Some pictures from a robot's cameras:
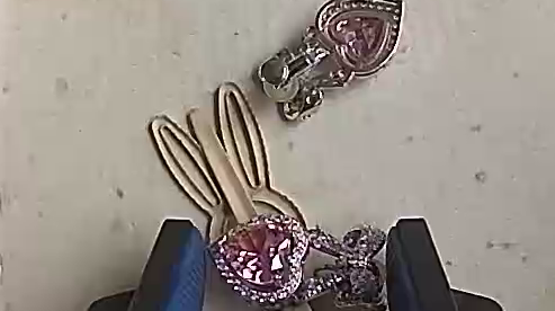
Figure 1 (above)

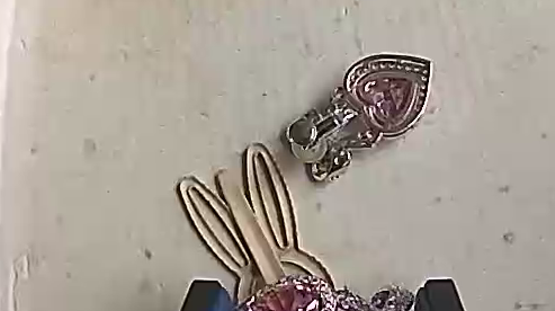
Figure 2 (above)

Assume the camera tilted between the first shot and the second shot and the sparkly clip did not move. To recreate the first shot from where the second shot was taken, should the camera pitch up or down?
down
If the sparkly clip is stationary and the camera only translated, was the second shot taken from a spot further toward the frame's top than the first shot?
yes
